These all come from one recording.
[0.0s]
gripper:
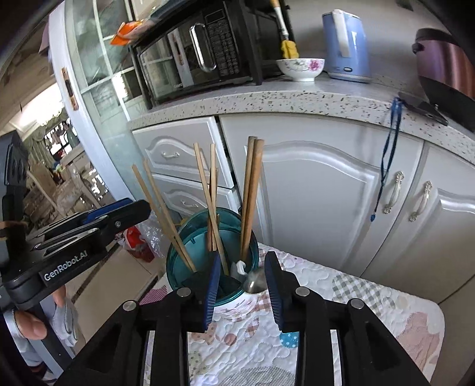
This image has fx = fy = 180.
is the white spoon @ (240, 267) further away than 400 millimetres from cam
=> no
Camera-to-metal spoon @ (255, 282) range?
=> 177 millimetres
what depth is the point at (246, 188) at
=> 190 millimetres
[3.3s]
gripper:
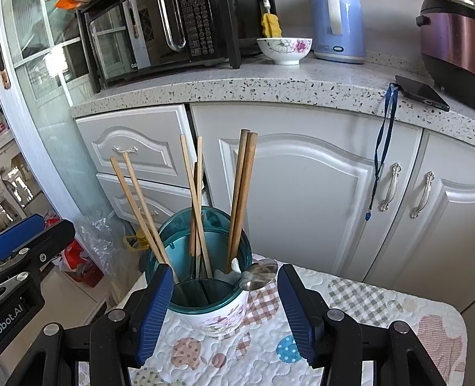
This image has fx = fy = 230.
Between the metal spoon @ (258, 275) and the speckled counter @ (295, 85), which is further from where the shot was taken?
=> the speckled counter
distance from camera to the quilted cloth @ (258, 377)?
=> 229 millimetres
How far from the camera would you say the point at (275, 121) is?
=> 400 millimetres
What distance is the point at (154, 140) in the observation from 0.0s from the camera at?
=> 570 millimetres
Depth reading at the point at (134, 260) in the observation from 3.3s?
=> 679 millimetres
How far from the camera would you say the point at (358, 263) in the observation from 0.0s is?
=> 468 millimetres
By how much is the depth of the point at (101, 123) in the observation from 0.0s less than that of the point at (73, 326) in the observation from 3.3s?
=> 221 millimetres
